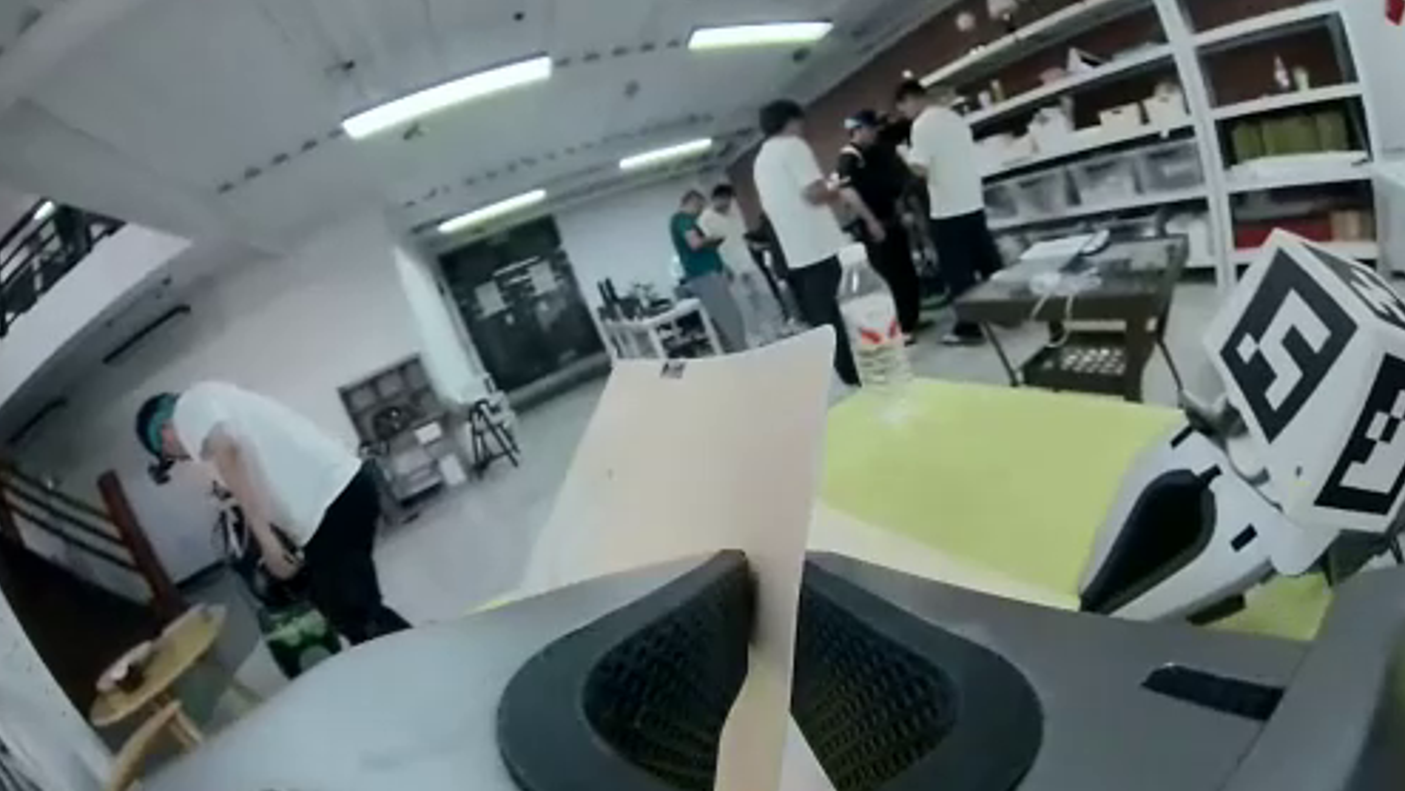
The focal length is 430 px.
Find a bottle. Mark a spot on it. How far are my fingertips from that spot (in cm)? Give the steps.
Where the fingertips would meet: pixel (780, 538), depth ≈ 11.0 cm
Bottle: pixel (880, 345), depth ≈ 50.6 cm
Ahead = object depth − fingertip depth = 50.6 − 11.0 = 39.6 cm
Right of the fingertips ≈ 14.8 cm
Down from the fingertips ≈ -4.7 cm
Total distance = √(ahead² + right² + down²) = √(39.6² + 14.8² + (-4.7)²) = 42.5 cm
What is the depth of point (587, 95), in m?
3.49
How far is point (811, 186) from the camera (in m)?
2.16
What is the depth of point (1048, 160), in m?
2.57
